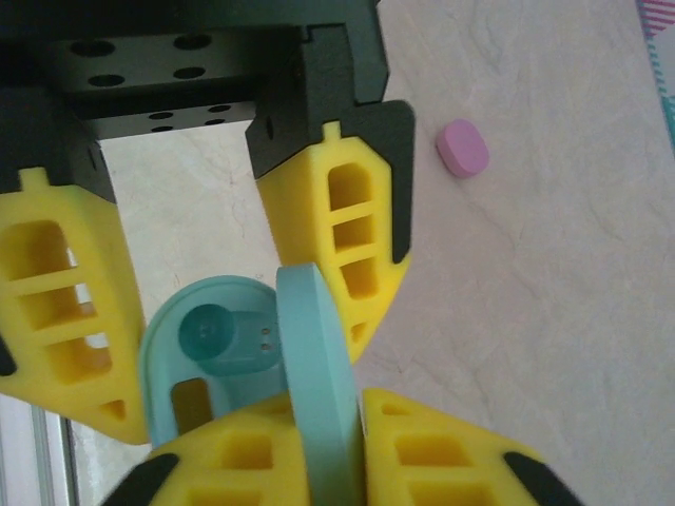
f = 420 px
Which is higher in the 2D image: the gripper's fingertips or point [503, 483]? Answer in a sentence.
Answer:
The gripper's fingertips are higher in the 2D image.
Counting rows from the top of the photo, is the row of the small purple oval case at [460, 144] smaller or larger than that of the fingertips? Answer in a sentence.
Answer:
The row number is smaller for the small purple oval case at [460, 144].
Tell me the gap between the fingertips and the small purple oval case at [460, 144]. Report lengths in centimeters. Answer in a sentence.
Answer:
Distance from the claw tips to the small purple oval case is estimated at 37.8 cm.
